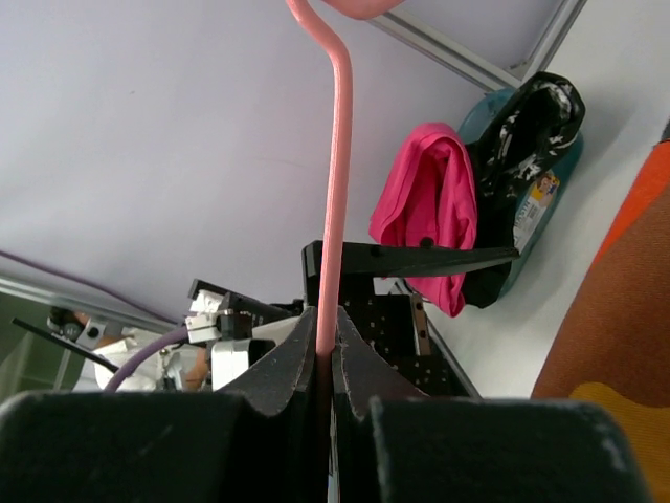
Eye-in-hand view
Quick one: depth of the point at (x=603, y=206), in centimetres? Roughly 53.5cm from the viewpoint.
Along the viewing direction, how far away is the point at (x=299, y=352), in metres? Estimated at 0.096m.
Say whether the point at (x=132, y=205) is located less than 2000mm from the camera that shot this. yes
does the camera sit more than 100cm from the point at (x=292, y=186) no
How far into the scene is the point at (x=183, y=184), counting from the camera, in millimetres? About 780mm.
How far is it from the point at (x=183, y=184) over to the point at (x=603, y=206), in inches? Somewhere around 27.2in.
